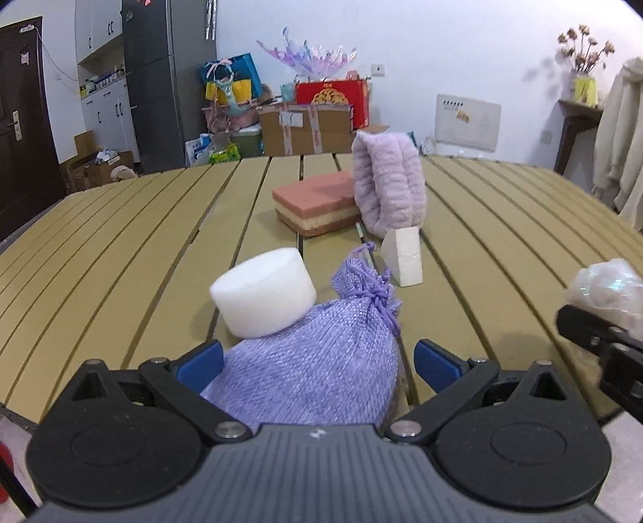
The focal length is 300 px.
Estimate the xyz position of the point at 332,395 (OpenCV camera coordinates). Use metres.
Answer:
(0.005, 0.056, 0.124)

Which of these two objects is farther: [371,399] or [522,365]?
[522,365]

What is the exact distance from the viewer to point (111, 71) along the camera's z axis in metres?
1.949

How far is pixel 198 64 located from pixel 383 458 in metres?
2.411

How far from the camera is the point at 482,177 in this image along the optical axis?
44.4cm

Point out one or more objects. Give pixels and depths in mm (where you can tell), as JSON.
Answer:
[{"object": "layered sponge", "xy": [318, 205], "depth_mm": 270}, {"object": "purple pouch", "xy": [322, 362], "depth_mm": 136}, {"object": "fridge", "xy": [169, 81], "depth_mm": 1538}, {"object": "upright lilac plush band", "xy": [388, 185]}, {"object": "slatted table", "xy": [502, 250], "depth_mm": 261}, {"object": "pale wedge block", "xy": [404, 258], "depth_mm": 220}]

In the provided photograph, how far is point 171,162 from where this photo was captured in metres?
1.908

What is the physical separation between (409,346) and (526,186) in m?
0.439

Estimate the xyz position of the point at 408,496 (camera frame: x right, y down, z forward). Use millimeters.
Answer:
(15, 39, 39)

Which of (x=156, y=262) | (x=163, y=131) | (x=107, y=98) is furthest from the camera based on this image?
(x=107, y=98)

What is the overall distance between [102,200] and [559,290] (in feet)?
2.300

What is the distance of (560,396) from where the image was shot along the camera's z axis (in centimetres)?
6.6

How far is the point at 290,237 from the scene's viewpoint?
0.292 meters

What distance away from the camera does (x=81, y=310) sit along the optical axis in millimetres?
208

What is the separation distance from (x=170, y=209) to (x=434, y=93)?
1.875 meters

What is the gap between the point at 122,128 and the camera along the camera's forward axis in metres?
2.167

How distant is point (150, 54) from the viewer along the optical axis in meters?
1.440

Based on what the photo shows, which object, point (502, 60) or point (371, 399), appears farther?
point (502, 60)
